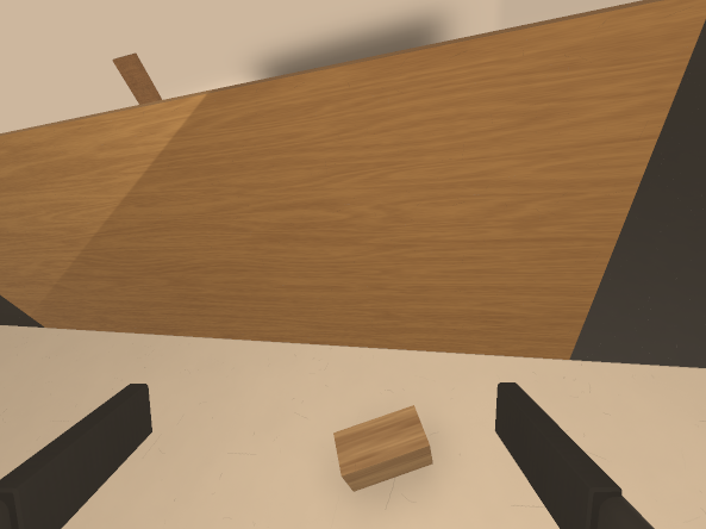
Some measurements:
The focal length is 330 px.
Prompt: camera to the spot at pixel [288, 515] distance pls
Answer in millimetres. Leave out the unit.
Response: 301

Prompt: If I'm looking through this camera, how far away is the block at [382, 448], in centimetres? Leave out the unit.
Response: 28.0

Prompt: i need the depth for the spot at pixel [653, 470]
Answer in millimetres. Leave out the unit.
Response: 269

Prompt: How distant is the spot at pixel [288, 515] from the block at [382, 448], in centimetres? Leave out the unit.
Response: 11.2

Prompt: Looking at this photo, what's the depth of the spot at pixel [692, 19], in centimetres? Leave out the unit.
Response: 32.2

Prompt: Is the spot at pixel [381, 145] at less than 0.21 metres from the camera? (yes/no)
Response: no

